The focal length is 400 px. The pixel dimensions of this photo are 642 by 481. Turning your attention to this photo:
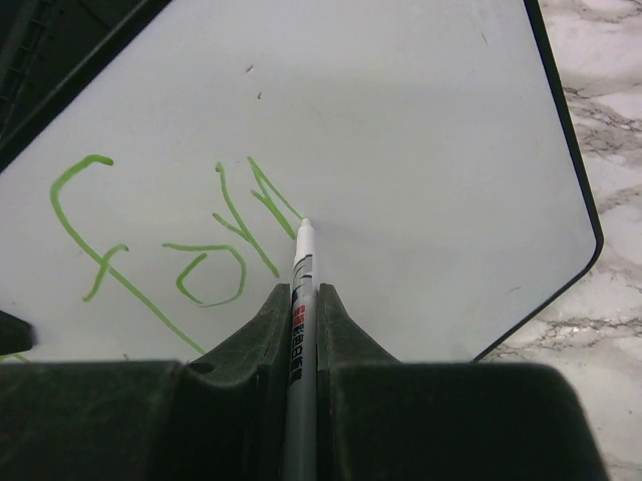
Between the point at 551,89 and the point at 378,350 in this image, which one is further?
the point at 551,89

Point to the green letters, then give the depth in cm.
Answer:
[201,251], 17.7 cm

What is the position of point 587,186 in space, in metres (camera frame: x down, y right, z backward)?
(-0.035, 0.166, -0.245)

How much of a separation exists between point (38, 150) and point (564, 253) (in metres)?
0.303

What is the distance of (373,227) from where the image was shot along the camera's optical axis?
0.668 feet

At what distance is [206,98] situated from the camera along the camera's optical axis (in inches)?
5.73

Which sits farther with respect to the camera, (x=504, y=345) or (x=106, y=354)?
(x=504, y=345)

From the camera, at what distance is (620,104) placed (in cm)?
32.6

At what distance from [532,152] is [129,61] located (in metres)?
0.199

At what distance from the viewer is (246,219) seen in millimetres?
177

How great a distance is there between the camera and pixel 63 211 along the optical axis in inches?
5.92

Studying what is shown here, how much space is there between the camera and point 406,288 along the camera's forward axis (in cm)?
23.6

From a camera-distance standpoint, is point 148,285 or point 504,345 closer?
point 148,285

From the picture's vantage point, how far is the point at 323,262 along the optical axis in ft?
0.670

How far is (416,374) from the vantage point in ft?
0.114

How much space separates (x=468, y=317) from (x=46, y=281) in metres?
0.246

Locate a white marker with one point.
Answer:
(301, 291)

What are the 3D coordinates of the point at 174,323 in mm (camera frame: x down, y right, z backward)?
(40, -74, -194)

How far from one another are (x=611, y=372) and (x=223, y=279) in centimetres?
29.1
